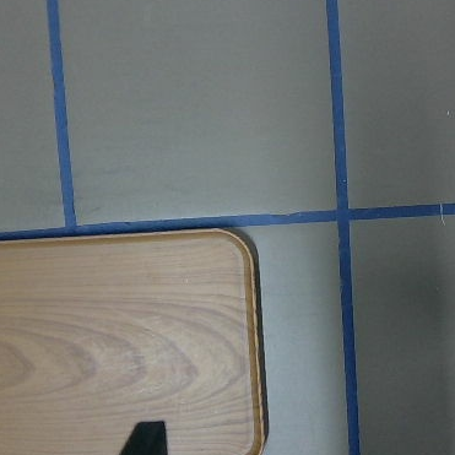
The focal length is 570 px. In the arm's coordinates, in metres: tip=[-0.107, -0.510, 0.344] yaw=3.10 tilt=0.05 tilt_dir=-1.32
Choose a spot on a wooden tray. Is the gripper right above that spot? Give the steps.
Wooden tray: pixel (53, 344)
Spot straight below the gripper: (312, 270)
Gap right in the image ~ -0.236 m
Gap up in the image ~ -0.065 m
Image right, in the arm's axes = (cos(yaw), sin(yaw)) = (cos(3.10), sin(3.10)) = (-0.999, 0.042)
Image up, in the arm's axes = (-sin(yaw), cos(yaw)) = (-0.042, -0.999)
Move = gap right * image right + gap up * image up = -0.236 * (-0.999, 0.042) + (-0.065) * (-0.042, -0.999) = (0.238, 0.055) m
Target = tip + move = (-0.107, -0.510) + (0.238, 0.055) = (0.131, -0.455) m
Length of the move = sqrt(0.238**2 + 0.055**2) = 0.244 m
Lined up (within 0.02 m)? 0.244 >= 0.02, so no
